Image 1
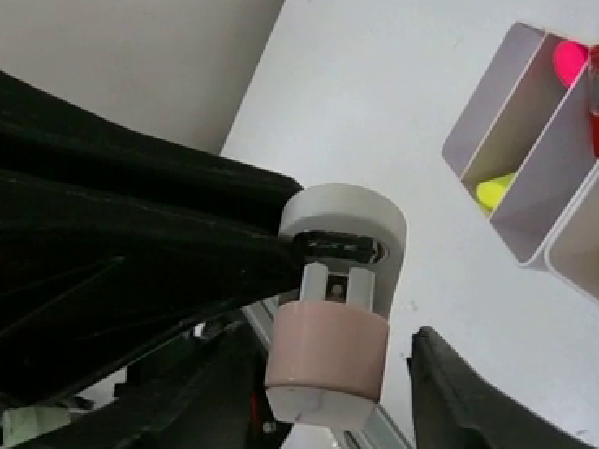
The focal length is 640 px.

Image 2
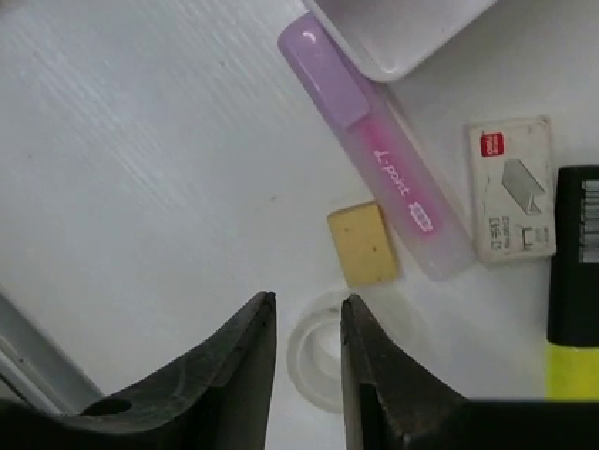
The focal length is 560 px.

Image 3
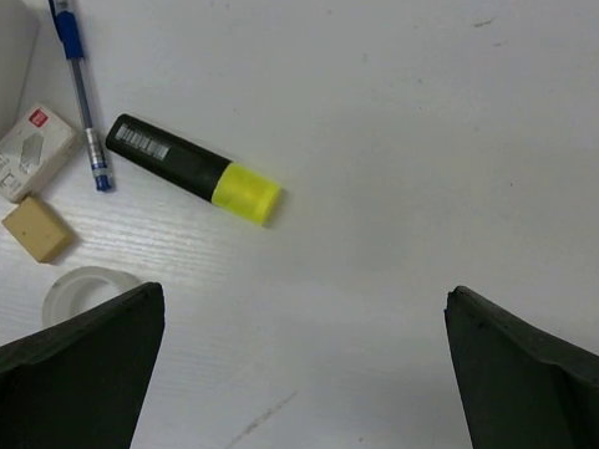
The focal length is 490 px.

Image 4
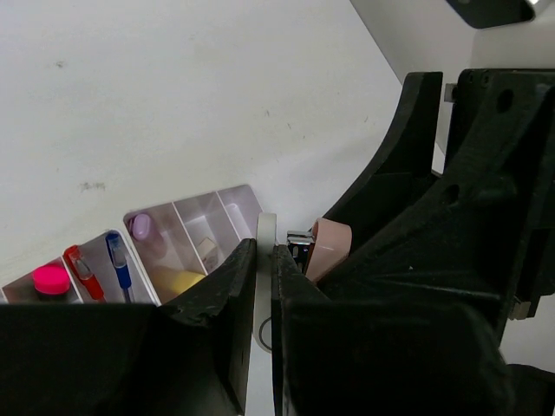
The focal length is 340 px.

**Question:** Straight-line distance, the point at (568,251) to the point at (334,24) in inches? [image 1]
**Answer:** 18 in or so.

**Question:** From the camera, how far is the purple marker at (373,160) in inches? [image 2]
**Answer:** About 9 in.

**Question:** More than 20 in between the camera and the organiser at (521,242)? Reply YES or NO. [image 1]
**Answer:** NO

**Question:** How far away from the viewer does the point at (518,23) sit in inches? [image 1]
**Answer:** Roughly 15 in.

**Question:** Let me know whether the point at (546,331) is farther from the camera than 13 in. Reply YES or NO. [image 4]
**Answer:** YES

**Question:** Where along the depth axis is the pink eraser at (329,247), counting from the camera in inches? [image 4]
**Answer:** The pink eraser at (329,247) sits about 6 in away.

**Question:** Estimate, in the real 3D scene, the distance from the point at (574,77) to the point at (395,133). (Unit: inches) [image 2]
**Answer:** 3 in

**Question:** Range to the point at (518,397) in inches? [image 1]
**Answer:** Estimated at 16 in.

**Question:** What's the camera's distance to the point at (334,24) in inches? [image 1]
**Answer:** Approximately 26 in.

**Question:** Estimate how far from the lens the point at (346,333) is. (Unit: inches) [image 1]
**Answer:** It's roughly 4 in from the lens.

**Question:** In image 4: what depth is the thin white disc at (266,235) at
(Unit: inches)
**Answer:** It's 6 in away.

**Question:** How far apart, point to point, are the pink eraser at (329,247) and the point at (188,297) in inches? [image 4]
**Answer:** It's about 3 in.

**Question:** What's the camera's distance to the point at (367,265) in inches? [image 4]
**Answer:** It's 5 in away.

